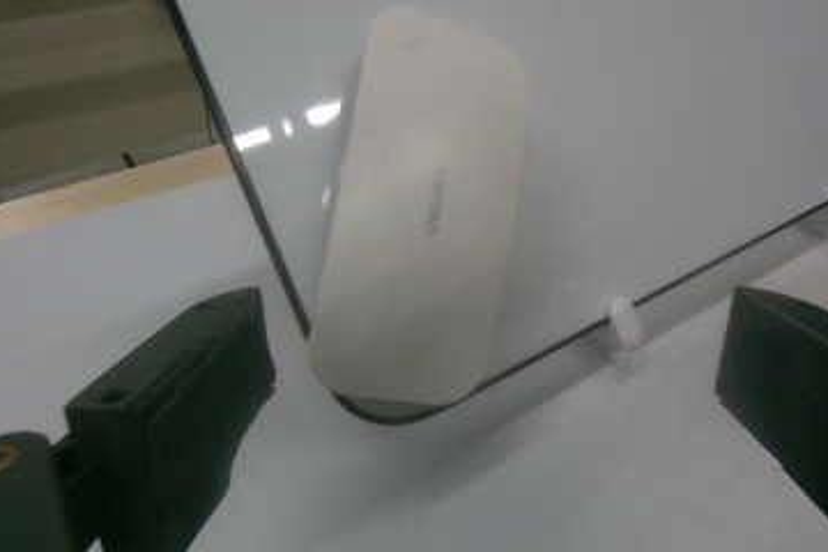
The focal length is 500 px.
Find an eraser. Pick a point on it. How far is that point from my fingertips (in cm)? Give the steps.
Where the fingertips would meet: at (484, 309), depth ≈ 11.4 cm
Eraser: at (426, 208), depth ≈ 19.3 cm
Forward = object depth - fingertip depth = 19.3 - 11.4 = 7.9 cm
Right of the fingertips ≈ -1.5 cm
Down from the fingertips ≈ -3.4 cm
Straight-line distance = √(forward² + right² + down²) = √(7.9² + (-1.5)² + (-3.4)²) = 8.7 cm
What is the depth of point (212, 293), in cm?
28.8
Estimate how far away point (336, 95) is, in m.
0.182
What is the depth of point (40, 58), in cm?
109.0
